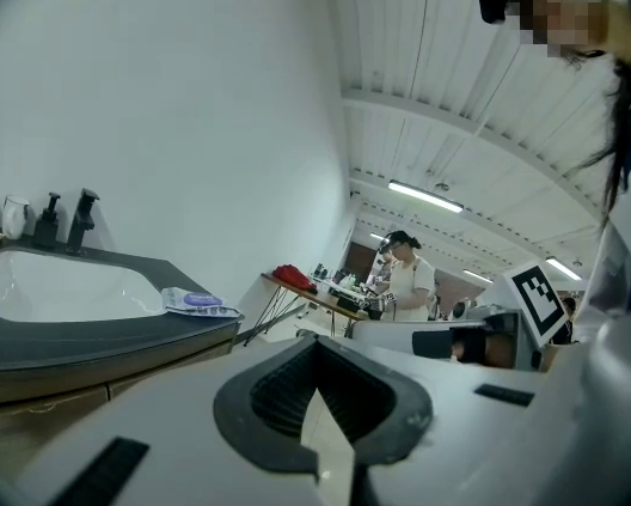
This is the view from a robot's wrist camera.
Depth to the pack at 198,302, please.
(A) 0.43 m (B) 0.64 m (C) 0.29 m (D) 0.95 m
Answer: (A)
How distant is the spot at 238,188 from the pack at 198,302?
(A) 1.28 m (B) 4.13 m (C) 2.30 m (D) 0.72 m
Answer: (D)
The spot at 366,169 is further than the spot at 149,230 by how much?
(A) 1.30 m (B) 1.82 m (C) 3.62 m (D) 2.57 m
Answer: (D)
Please compare the spot at 238,188 and the spot at 336,223 and say which is nearer to the camera.
(A) the spot at 238,188 (B) the spot at 336,223
Answer: (A)
Depth check: which is nearer the camera, the spot at 430,229 or the spot at 160,151?
(A) the spot at 430,229 (B) the spot at 160,151
Answer: (B)
What depth does the camera see the spot at 355,114 at?
(A) 0.95 m (B) 8.71 m (C) 4.16 m (D) 1.98 m
Answer: (D)
